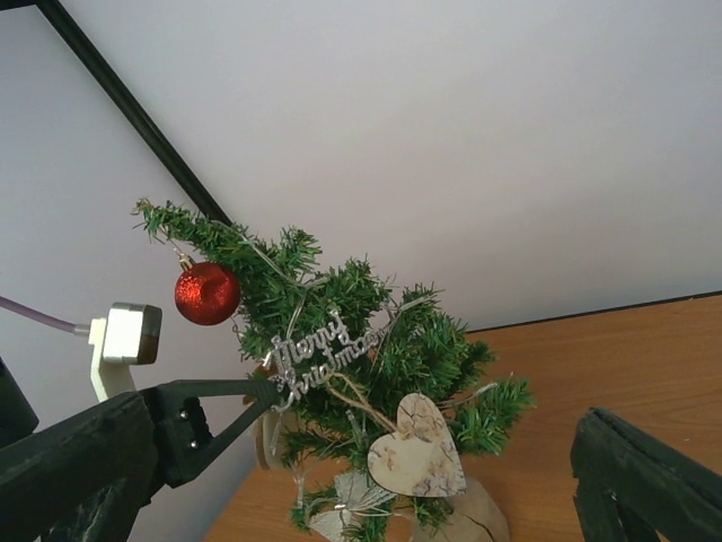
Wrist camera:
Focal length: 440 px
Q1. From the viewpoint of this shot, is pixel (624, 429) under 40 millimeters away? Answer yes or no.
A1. no

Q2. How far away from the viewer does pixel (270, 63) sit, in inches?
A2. 27.7 inches

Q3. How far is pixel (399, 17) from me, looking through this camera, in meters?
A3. 0.575 meters

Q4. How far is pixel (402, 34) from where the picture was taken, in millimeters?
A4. 587 millimeters

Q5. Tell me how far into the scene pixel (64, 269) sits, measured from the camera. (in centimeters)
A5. 76.2 centimeters

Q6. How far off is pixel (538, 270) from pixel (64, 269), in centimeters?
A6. 80.4 centimeters

